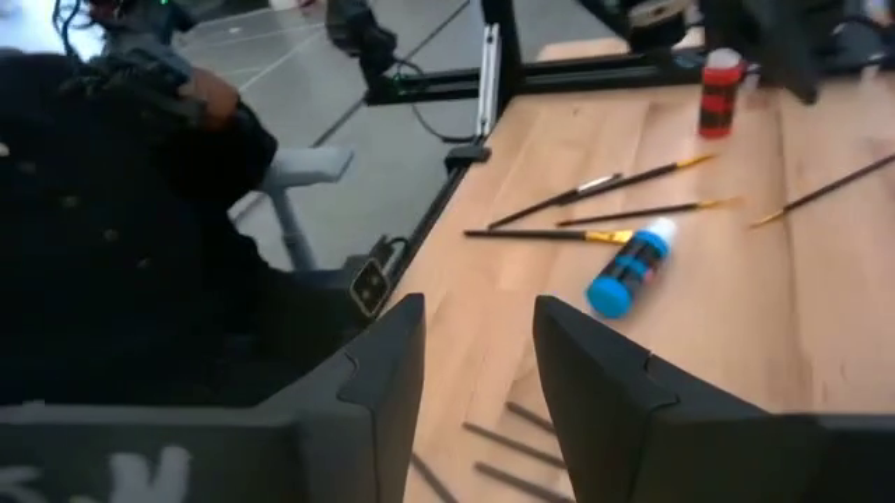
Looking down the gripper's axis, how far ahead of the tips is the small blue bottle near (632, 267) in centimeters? 23.6 centimeters from the fingertips.
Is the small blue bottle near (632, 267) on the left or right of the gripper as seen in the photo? right
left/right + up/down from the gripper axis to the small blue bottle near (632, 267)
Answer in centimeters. Move the gripper 13.9 centimeters to the right and 8.0 centimeters down.
